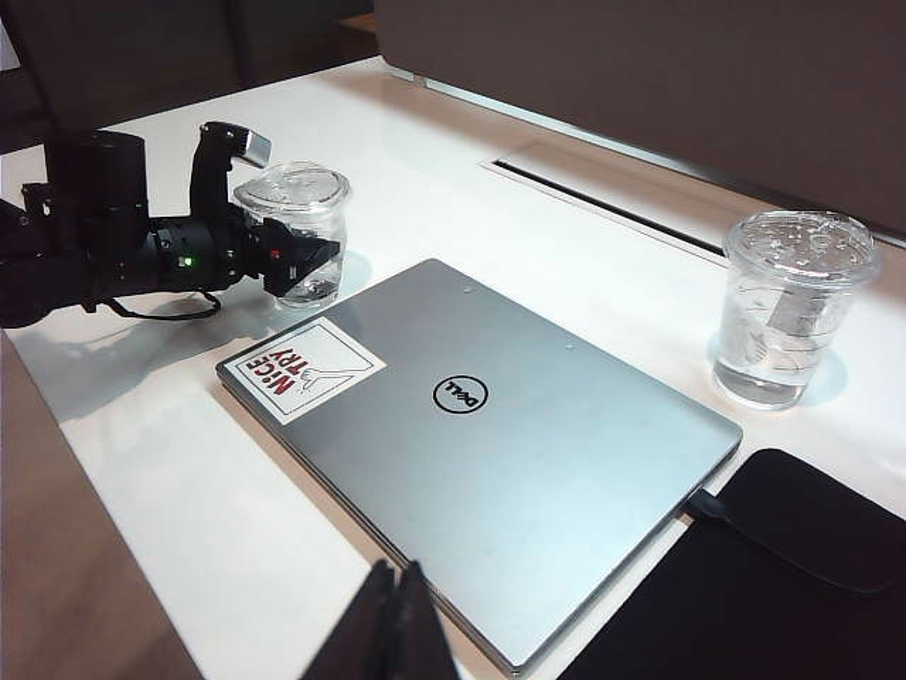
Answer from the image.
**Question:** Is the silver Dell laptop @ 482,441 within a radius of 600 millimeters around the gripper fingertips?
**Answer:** Yes

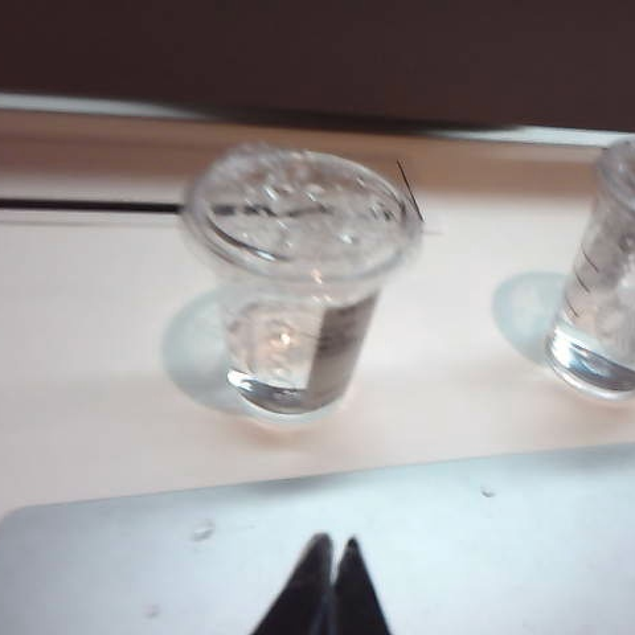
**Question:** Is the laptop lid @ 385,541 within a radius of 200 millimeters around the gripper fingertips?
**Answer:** Yes

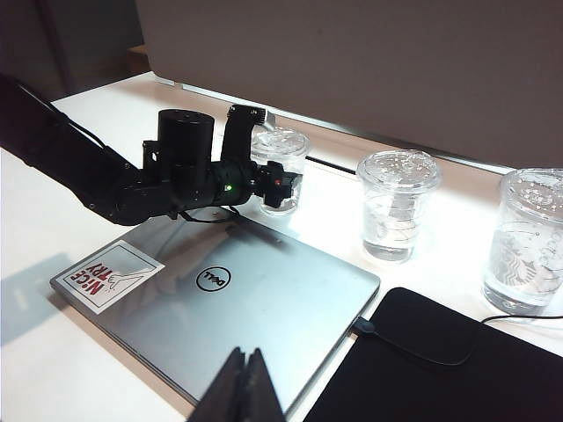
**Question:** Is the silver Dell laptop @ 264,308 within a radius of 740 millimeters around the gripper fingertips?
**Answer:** Yes

